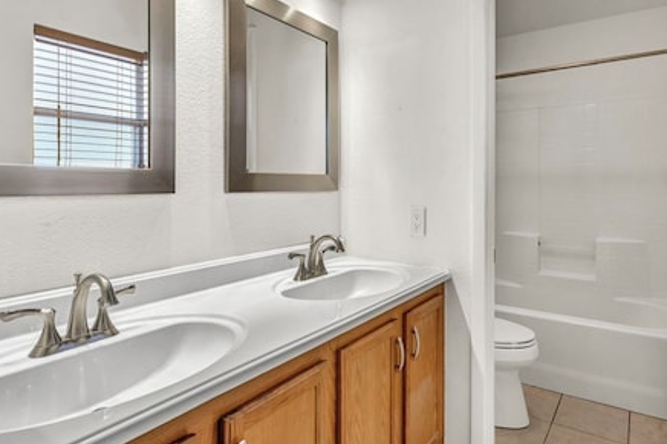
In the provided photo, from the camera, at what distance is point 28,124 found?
1102 mm

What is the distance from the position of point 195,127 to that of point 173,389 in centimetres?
90

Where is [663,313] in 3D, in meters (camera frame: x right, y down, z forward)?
(1.95, 0.54, 2.31)

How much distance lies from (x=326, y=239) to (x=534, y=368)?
1.61 m

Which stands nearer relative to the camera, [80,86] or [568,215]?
[80,86]

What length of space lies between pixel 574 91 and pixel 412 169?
1673 millimetres

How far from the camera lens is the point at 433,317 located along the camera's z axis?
156 cm

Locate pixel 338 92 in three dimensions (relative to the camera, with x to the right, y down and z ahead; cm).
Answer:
(3, -60, 192)

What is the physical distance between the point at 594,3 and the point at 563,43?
1.20 ft

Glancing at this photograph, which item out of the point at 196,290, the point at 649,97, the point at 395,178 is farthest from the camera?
the point at 649,97

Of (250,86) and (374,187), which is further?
(374,187)

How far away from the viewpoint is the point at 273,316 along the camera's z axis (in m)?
1.13

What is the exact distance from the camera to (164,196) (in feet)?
4.46

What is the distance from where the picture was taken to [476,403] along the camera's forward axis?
159 centimetres

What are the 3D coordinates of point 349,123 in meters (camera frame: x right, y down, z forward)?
(0.08, -0.46, 1.91)

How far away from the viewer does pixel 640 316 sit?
2.39m

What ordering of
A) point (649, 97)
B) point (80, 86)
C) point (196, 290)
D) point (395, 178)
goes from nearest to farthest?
1. point (80, 86)
2. point (196, 290)
3. point (395, 178)
4. point (649, 97)

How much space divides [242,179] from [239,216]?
13 centimetres

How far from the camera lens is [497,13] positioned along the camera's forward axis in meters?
2.45

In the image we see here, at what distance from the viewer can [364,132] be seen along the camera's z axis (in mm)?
1853

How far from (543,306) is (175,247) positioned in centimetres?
242

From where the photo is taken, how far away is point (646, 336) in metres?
2.03
